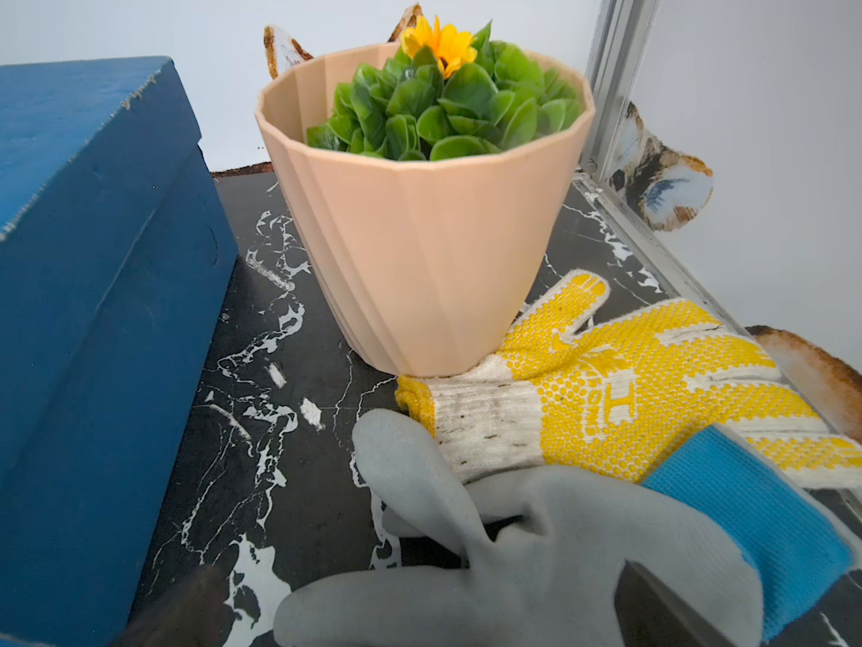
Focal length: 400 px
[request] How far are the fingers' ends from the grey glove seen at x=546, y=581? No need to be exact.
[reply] 6 cm
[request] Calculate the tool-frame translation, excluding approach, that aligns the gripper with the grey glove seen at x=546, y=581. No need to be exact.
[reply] Right: 4 cm, down: 4 cm
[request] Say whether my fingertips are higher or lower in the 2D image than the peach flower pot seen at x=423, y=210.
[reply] Lower
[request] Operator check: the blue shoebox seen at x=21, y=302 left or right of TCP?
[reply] Left
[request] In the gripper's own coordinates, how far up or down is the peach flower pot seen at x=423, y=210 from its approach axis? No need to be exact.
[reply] Up: 7 cm
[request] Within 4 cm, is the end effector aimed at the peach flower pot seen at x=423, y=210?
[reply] Nope
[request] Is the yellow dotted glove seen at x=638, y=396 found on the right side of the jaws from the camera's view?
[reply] Yep
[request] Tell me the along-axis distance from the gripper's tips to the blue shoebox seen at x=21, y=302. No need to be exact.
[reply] 5 cm
